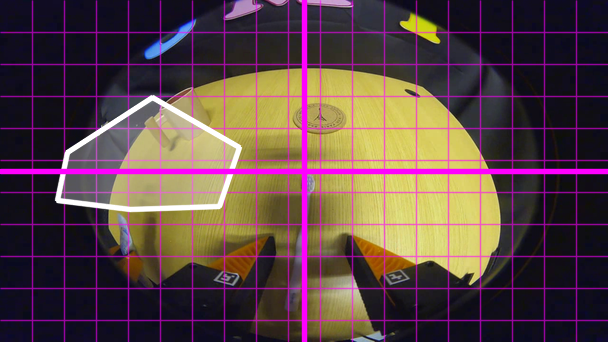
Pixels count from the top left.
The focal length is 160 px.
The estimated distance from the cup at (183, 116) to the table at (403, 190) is 15.3 in.
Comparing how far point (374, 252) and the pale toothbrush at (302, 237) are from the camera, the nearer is point (374, 252).
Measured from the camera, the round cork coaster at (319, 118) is 9.8 in away.
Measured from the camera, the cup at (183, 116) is 7.6 in away.
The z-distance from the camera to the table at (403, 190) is 6.9 in.
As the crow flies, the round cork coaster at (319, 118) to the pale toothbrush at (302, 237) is 8.4 in.
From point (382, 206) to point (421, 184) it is 3.3 in.
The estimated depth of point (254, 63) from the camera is 14.7 in.
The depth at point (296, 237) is 5.9 in.
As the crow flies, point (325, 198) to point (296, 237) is 2.4 in.
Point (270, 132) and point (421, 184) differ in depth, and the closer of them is point (421, 184).
